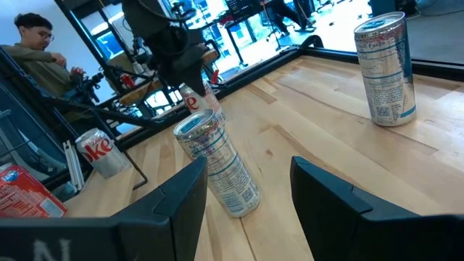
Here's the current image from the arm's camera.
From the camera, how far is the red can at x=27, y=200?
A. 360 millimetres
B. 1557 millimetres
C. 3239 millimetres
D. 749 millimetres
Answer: A
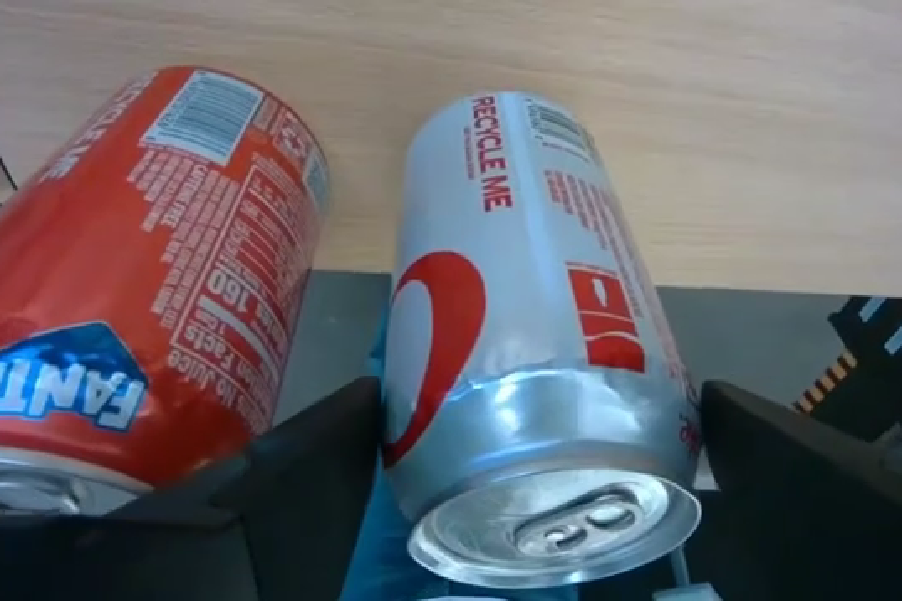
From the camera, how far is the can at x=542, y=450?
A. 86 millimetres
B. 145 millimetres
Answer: A
